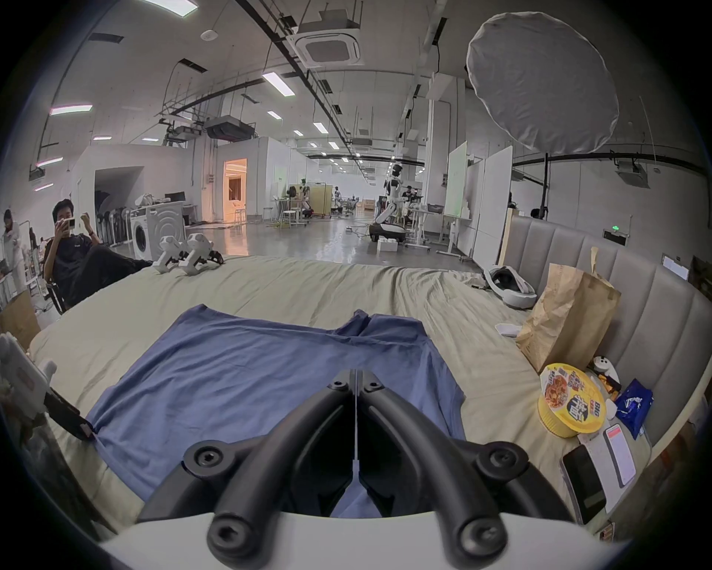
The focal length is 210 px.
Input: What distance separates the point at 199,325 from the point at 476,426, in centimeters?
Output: approx 63.7 cm
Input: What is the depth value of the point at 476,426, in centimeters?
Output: 25.9 cm.
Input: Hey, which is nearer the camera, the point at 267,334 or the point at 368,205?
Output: The point at 267,334 is nearer the lens.
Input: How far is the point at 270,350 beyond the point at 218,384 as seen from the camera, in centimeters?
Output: 10.8 cm.
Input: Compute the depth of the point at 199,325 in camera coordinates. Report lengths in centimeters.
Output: It's 43.8 cm away.
